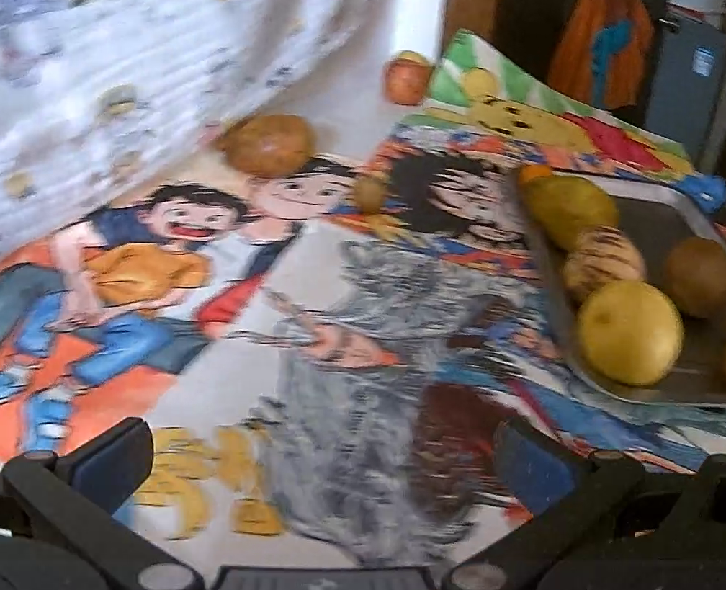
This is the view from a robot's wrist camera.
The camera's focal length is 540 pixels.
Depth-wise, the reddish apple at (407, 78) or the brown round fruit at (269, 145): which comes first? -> the brown round fruit
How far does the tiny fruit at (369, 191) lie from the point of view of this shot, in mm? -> 382 mm
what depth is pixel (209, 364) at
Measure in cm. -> 24.3 cm
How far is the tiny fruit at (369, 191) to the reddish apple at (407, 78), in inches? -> 12.4 in
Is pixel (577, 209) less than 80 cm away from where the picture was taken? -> yes
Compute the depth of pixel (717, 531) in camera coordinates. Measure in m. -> 0.060 m
